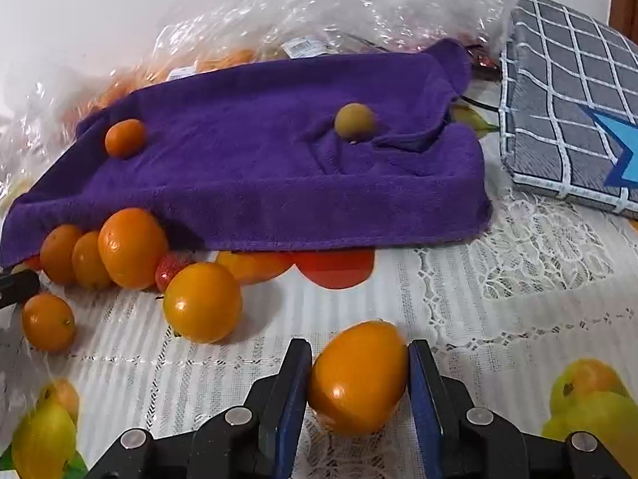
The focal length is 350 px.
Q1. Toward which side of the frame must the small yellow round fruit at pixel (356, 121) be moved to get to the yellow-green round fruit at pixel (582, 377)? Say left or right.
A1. right

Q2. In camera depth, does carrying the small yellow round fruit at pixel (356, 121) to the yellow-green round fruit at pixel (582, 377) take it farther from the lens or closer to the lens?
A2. closer

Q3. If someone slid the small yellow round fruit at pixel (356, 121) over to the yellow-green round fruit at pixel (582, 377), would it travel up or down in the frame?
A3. down

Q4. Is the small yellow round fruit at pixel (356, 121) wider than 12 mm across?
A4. yep

